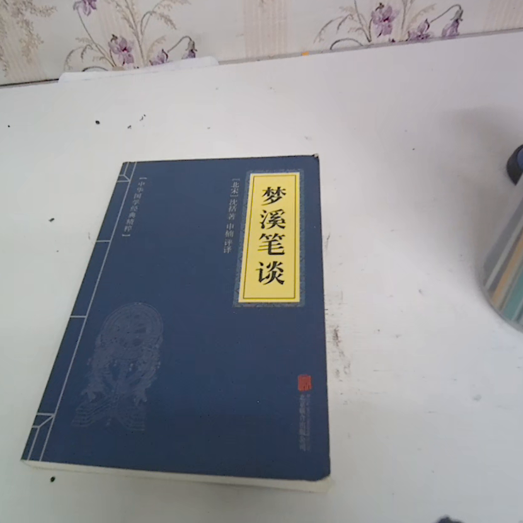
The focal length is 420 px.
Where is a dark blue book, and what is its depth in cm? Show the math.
Pixel: (193, 338)
Opposite edges: (65, 330), (324, 321)
Apparent size = sqrt((324 - 65)^2 + (330 - 321)^2) = 259 px
Physical size: about 13.0 cm
Distance from the camera = focal length * physical size / apparent size = 420 * 13.0 / 259 = 21.1 cm
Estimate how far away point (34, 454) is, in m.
0.18
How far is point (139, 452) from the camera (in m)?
0.18
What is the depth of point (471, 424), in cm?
17.5
